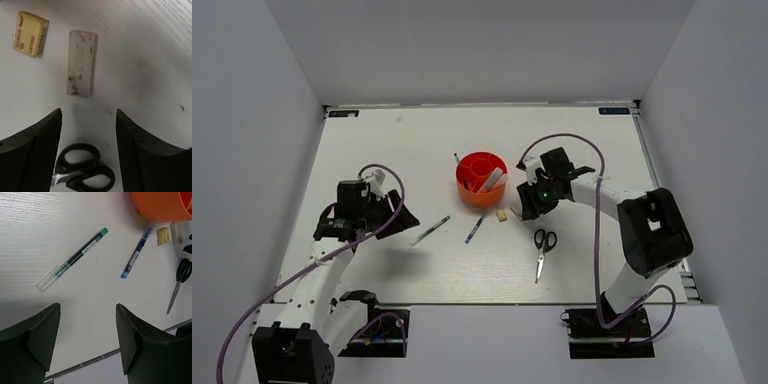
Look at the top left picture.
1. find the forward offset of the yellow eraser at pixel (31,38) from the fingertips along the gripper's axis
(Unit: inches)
Approximately 1.8 in
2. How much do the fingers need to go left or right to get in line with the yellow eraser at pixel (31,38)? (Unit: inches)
Left: 1.9 in
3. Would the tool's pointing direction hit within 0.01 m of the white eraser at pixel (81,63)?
No
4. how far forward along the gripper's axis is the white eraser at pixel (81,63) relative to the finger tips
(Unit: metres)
Approximately 0.029 m
